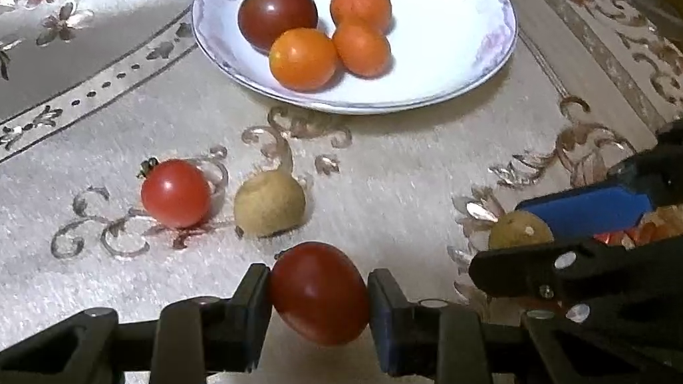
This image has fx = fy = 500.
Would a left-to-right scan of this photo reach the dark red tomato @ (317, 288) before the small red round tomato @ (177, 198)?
no
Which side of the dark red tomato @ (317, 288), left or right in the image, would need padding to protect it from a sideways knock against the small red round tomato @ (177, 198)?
left
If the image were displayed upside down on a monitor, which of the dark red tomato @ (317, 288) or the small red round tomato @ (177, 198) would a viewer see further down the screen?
the small red round tomato
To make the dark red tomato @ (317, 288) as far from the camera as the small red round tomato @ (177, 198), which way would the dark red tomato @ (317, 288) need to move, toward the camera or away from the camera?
away from the camera
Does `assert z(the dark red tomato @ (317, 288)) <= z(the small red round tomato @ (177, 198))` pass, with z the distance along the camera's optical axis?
yes
